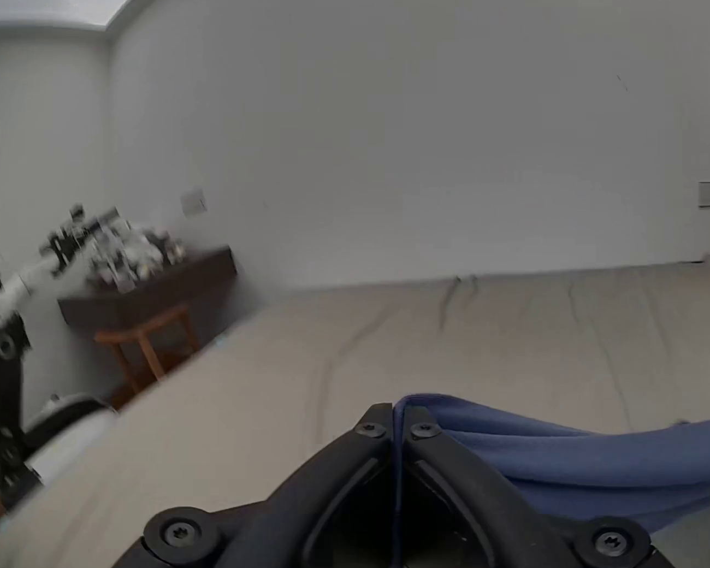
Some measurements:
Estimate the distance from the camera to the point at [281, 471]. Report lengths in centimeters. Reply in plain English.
About 41.4 centimetres.
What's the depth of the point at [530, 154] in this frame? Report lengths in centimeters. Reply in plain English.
The depth is 80.2 centimetres.
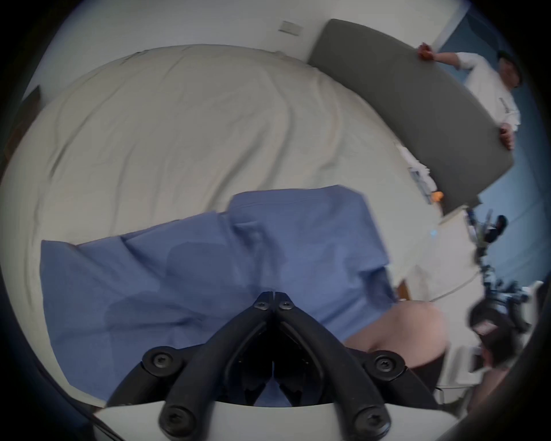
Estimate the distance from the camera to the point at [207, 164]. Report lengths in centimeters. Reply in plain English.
About 18.0 centimetres.
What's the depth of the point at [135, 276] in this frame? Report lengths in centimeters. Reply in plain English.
The depth is 11.4 centimetres.
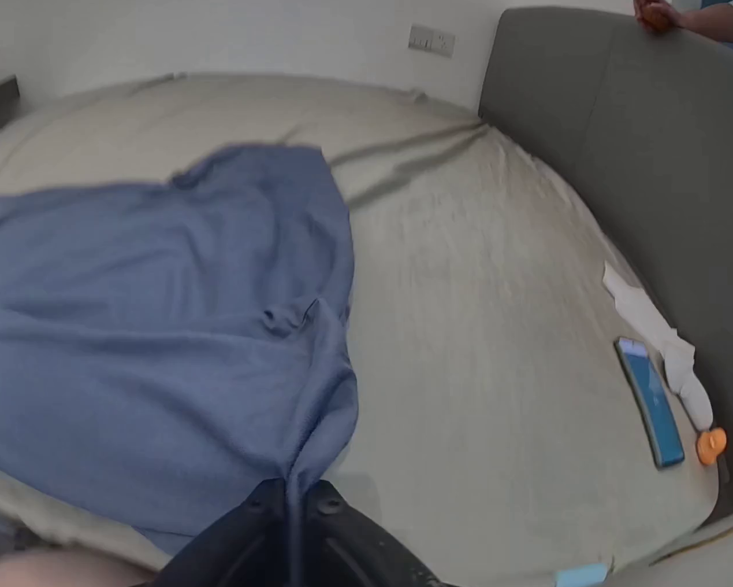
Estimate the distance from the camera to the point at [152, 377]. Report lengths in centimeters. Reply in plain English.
About 15.4 centimetres.
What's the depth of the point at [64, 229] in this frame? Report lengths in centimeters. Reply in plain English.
The depth is 25.2 centimetres.
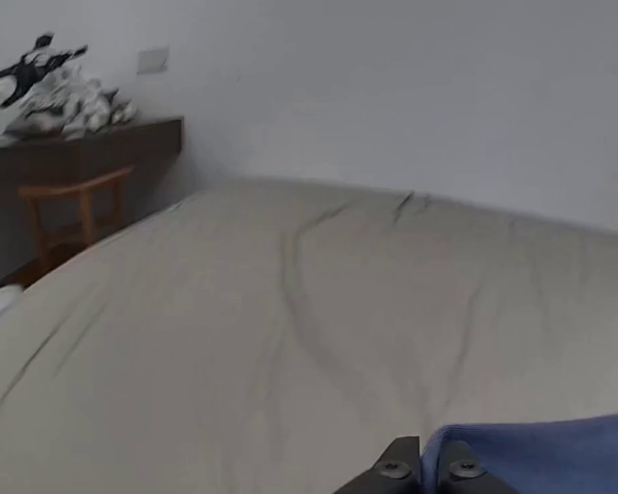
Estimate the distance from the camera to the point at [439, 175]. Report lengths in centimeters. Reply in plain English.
About 128.4 centimetres.
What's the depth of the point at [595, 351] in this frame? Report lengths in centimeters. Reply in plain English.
The depth is 48.3 centimetres.
